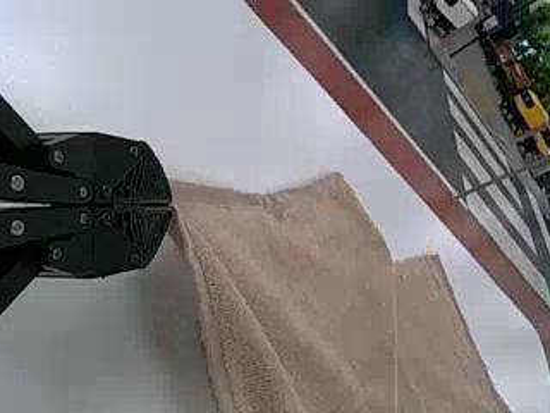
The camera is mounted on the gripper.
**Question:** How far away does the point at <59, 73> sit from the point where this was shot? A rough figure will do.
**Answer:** Its depth is about 26 centimetres.

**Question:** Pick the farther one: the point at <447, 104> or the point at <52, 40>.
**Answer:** Looks like the point at <447, 104>.

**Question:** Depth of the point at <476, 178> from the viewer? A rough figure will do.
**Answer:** Estimated at 434 centimetres.

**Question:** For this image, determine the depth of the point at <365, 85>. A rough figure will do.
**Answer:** Somewhere near 306 centimetres.

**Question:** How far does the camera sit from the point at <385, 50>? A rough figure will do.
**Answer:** Somewhere near 392 centimetres.

